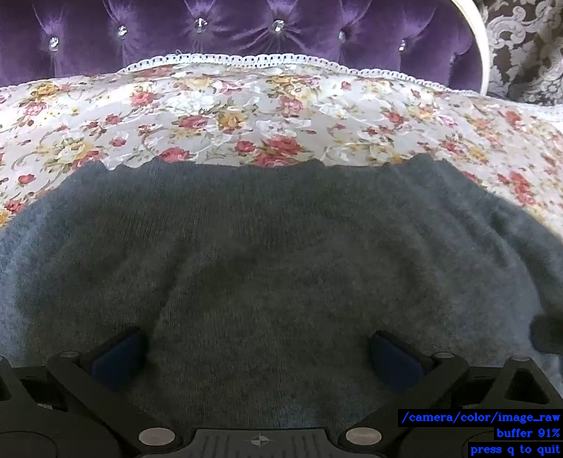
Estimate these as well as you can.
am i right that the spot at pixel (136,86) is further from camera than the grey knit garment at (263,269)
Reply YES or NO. YES
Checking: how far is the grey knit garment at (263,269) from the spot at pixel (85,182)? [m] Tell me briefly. Around 0.114 metres.
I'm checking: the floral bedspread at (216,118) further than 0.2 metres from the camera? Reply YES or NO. YES
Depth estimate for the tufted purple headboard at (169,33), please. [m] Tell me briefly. 0.355 metres, roughly.
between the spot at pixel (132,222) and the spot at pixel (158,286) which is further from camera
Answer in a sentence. The farther one is the spot at pixel (132,222).
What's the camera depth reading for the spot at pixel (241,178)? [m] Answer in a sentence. Its depth is about 0.198 metres.
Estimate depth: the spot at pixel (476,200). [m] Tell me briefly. Somewhere near 0.230 metres.
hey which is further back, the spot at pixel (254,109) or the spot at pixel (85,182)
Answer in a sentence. The spot at pixel (254,109), it's more distant.
